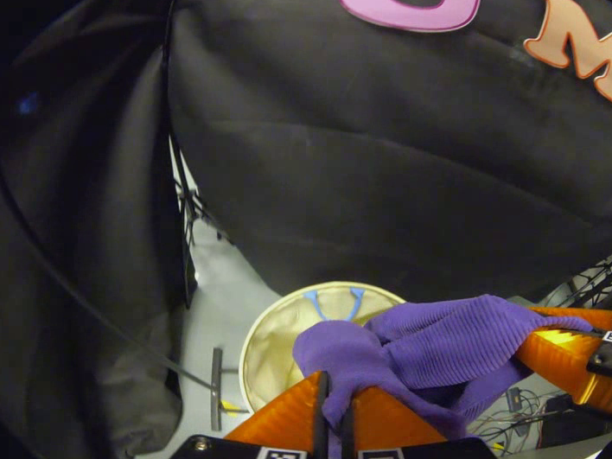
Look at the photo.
depth check: point x=487, y=125 vs point x=483, y=62, which is farther
Reply in plain English.
Point x=487, y=125 sits farther back.
Please tell me the depth of point x=526, y=81 as seen from the camera. Reply in plain English.
Estimated at 31.6 centimeters.
Please report the distance between the lens and point x=499, y=98. Reply in plain English.
Maybe 36.8 centimeters.
Please compare point x=194, y=84 and point x=337, y=406 and say which is nearer to the camera. Reply in plain English.
Looks like point x=337, y=406.
Could you work out the distance between point x=194, y=84 and point x=483, y=62? Reply in plain English.
My estimate is 55.6 centimeters.
i need the depth for point x=480, y=245
Reply in plain English.
Looks like 58.5 centimeters.
